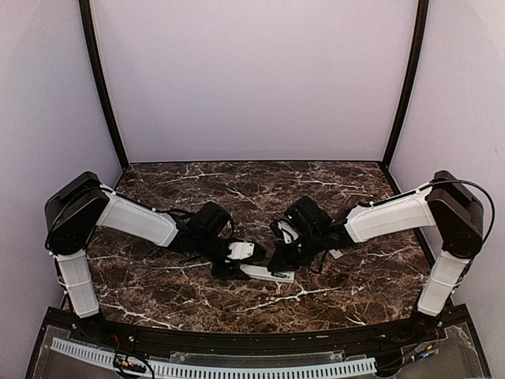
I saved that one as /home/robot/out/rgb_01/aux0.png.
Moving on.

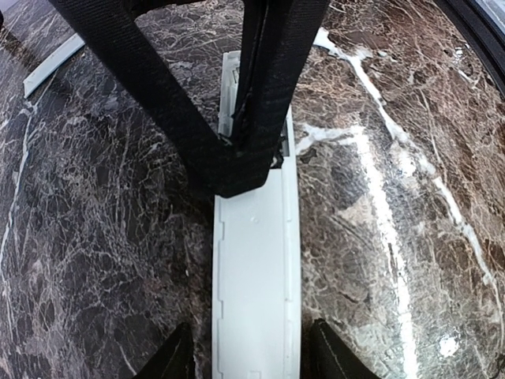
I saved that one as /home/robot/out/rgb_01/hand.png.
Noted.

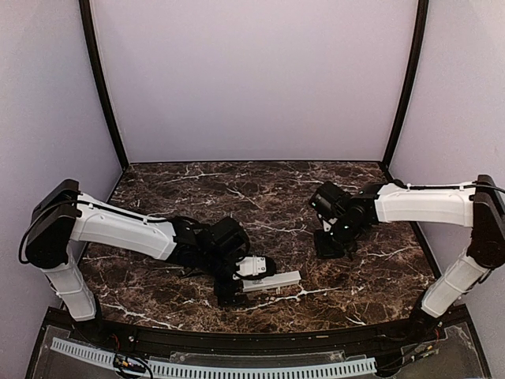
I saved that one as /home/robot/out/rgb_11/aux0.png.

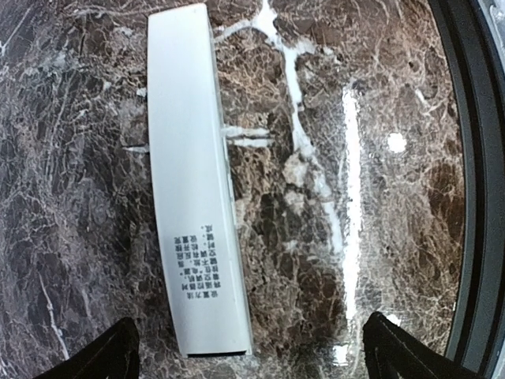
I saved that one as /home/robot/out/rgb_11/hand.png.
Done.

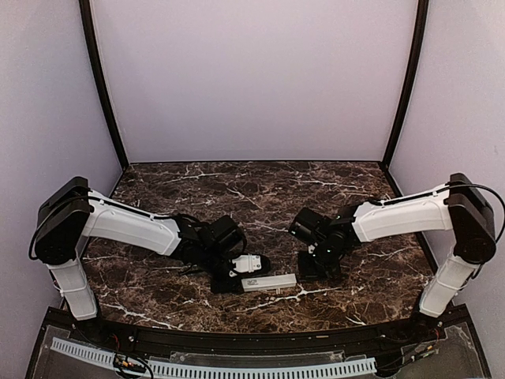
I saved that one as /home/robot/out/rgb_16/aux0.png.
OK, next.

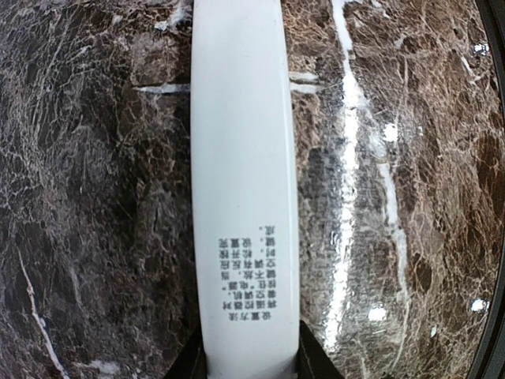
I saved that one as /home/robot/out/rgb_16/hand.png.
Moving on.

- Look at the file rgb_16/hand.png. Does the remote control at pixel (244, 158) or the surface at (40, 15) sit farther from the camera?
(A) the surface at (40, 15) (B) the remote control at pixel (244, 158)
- (A)
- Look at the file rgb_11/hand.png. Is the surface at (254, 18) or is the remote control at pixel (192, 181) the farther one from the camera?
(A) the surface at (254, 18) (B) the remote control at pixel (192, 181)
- (A)
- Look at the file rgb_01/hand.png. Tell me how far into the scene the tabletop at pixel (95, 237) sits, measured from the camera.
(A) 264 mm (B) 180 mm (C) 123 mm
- (C)
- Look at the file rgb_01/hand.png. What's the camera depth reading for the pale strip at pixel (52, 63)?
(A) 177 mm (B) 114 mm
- (A)
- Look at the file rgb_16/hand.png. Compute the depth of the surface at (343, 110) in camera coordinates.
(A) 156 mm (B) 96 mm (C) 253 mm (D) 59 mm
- (B)
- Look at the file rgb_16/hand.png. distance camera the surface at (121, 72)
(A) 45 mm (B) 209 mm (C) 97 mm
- (C)
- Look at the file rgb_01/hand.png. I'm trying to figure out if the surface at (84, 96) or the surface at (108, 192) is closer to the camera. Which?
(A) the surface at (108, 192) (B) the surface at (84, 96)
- (A)
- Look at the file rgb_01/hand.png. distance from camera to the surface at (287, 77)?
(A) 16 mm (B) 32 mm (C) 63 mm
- (C)
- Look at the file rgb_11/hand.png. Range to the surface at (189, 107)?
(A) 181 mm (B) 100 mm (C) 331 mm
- (B)
